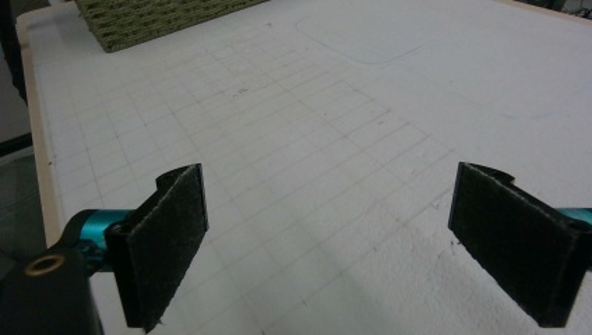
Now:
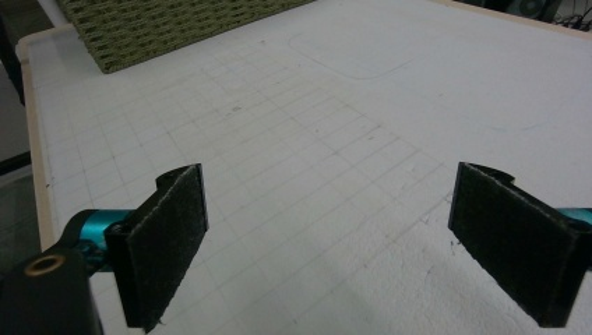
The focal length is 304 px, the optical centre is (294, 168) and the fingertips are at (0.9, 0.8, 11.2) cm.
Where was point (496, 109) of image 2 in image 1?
[507, 97]
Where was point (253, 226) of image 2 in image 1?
[261, 208]
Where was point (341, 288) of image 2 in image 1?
[349, 272]
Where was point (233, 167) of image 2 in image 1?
[240, 148]
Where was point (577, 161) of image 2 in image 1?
[589, 150]
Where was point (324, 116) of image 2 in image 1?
[333, 100]
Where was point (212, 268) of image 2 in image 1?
[220, 248]
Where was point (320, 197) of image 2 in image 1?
[329, 180]
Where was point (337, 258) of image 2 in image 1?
[346, 241]
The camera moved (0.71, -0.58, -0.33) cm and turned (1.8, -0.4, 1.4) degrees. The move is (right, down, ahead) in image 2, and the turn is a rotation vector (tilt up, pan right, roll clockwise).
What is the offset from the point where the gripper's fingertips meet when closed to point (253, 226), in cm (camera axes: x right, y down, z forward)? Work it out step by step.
Same point in image 1: (261, 208)
Lens distortion: small
With the camera's turn undone = (261, 208) rotated by (-1.8, 0.4, -1.4) degrees = (264, 218)
Disparity in x = 264 - 253 = 11 px
Pixels from centre = 264 - 294 = -30 px
Depth = (focal length * move right - pixels from centre * move ahead) / disparity = (304 * 0.71 - (-30) * (-0.33)) / 11 = (215.84 - 9.9) / 11 = 205.94 / 11 = 18.7 cm
Right of the camera = (x - centre x) * depth / focal length = (253 - 294) * 18.7 / 304 = -2.5 cm
Down from the camera = (y - centre y) * depth / focal length = (226 - 168) * 18.7 / 304 = 3.6 cm
From the fingertips = (right, down, depth) - fingertips = (-2.5, 3.6, 18.7) - (0.9, 0.8, 11.2) = (-3.4, 2.8, 7.5) cm
Would closing now pinch that exact spot? no
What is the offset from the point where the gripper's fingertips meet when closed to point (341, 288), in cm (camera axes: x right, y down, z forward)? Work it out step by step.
Same point in image 1: (349, 272)
Lens distortion: small
With the camera's turn undone = (349, 272) rotated by (-1.8, 0.4, -1.4) degrees = (355, 282)
Disparity in x = 355 - 341 = 14 px
Pixels from centre = 355 - 294 = 61 px
Depth = (focal length * move right - pixels from centre * move ahead) / disparity = (304 * 0.71 - 61 * (-0.33)) / 14 = (215.84 - (-20.13)) / 14 = 235.97 / 14 = 16.9 cm
Right of the camera = (x - centre x) * depth / focal length = (341 - 294) * 16.9 / 304 = 2.6 cm
Down from the camera = (y - centre y) * depth / focal length = (288 - 168) * 16.9 / 304 = 6.7 cm
From the fingertips = (right, down, depth) - fingertips = (2.6, 6.7, 16.9) - (0.9, 0.8, 11.2) = (1.7, 5.9, 5.7) cm
Would closing now pinch that exact spot? no
